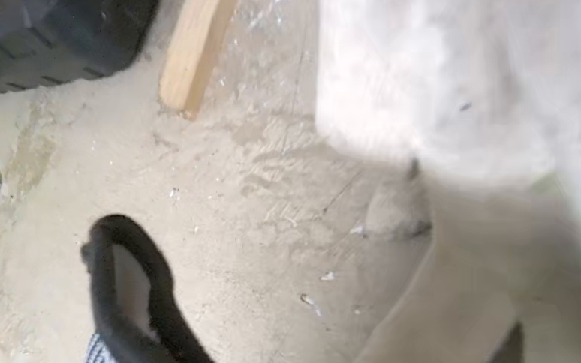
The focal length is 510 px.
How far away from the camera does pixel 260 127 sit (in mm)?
260

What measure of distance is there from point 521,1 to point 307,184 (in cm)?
12.9

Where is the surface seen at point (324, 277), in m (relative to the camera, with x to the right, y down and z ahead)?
(0.012, 0.037, 0.211)

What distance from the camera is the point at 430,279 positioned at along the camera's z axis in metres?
0.17

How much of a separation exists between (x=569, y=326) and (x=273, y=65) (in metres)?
0.16

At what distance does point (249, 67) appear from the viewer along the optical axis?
0.917ft

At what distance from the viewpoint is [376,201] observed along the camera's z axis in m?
0.21

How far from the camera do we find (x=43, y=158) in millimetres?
384

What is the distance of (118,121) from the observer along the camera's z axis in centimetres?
33.5

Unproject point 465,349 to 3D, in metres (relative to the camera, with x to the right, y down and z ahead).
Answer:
(0.051, 0.049, 0.170)

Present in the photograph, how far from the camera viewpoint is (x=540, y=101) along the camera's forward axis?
116 millimetres

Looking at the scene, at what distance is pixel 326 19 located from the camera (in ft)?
0.48

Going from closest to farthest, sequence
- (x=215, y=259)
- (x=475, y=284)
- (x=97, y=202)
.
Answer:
(x=475, y=284) < (x=215, y=259) < (x=97, y=202)

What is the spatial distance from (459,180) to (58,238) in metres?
0.28

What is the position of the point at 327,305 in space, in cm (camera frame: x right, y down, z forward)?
(1.3, 4.6, 20.6)

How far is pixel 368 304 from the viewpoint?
19.9 centimetres

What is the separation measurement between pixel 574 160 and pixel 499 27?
0.03 m

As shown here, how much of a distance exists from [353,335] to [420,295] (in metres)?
0.03

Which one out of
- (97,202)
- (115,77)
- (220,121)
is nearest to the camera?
(220,121)

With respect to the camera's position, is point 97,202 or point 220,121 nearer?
point 220,121

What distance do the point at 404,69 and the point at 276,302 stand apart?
0.12 m

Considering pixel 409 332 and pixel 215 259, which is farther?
pixel 215 259

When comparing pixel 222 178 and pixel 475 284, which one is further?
pixel 222 178
